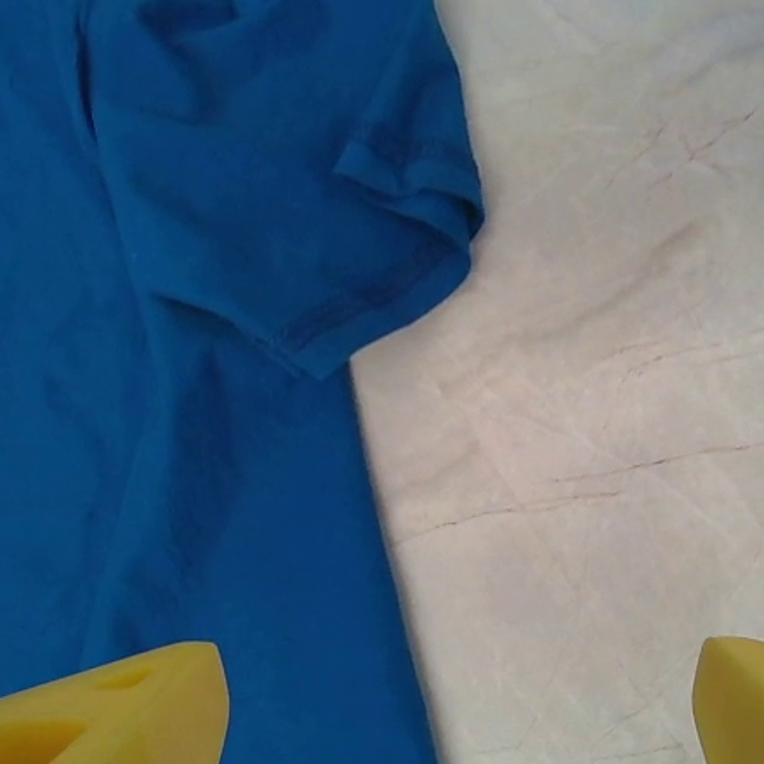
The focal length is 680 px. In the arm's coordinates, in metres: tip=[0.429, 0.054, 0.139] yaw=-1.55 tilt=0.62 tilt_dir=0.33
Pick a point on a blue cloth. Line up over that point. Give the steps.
Blue cloth: at (171, 204)
Going straight down, the gripper lands at: (541, 581)
Error right in the image ≈ -0.111 m
Error up in the image ≈ 0.120 m
Image right, in the arm's axes = (cos(yaw), sin(yaw)) = (cos(-1.55), sin(-1.55)) = (0.021, -1.000)
Image up, in the arm's axes = (-sin(yaw), cos(yaw)) = (1.000, 0.021)
Move = error right × image right + error up × image up = -0.111 × (0.021, -1.000) + 0.120 × (1.000, 0.021) = (0.118, 0.114) m
Target = tip + move = (0.429, 0.054) + (0.118, 0.114) = (0.547, 0.168) m
Distance to move = √(0.118² + 0.114²) = 0.164 m
Already lined up (within 0.02 m)? 0.164 ≥ 0.02, so no
